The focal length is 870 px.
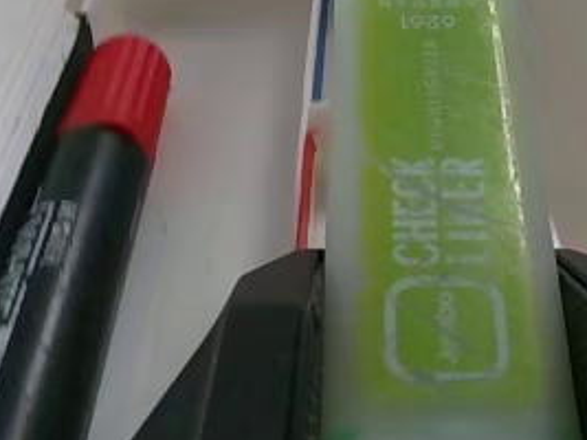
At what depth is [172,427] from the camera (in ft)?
0.224

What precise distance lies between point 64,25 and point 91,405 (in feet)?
0.223

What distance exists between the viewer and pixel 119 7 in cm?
19.6

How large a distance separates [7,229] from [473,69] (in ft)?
0.238

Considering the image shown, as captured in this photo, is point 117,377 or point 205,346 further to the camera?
point 117,377

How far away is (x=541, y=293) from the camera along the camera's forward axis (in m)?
0.084

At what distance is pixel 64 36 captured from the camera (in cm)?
15.5

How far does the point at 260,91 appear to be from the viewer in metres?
0.183

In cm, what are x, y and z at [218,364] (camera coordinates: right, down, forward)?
(-0.6, 1.2, 7.5)

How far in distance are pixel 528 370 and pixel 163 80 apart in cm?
10.4

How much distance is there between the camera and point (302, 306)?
3.21 inches

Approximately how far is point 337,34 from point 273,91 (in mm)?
72

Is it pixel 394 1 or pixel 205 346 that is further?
pixel 394 1

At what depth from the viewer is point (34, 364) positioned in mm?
121

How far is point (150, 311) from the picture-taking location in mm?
151

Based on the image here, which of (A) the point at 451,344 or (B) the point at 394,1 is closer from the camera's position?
(A) the point at 451,344

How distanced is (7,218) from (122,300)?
0.027m

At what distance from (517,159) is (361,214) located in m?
0.019

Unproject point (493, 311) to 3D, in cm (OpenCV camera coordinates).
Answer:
(1.9, 0.9, 8.2)

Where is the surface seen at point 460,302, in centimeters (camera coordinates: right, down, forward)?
(1.6, 0.8, 8.3)

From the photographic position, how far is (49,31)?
0.501 feet
